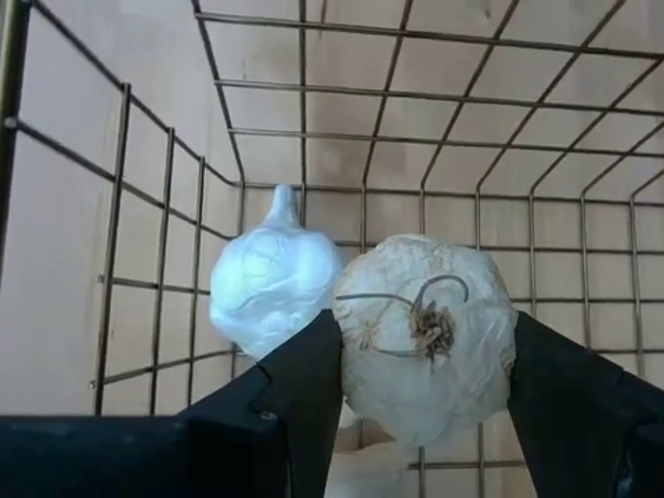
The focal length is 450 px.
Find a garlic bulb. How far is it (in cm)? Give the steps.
Pixel: (425, 313)
Edges: (414, 236), (441, 438)
Apparent size = √((441 - 414)² + (438 - 236)²) = 204 px
Real size ≈ 4.3 cm
Distance = focal length · real size / apparent size = 450 · 4.3 / 204 = 9.5 cm
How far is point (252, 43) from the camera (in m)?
0.218
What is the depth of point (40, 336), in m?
0.188
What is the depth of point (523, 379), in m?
0.077
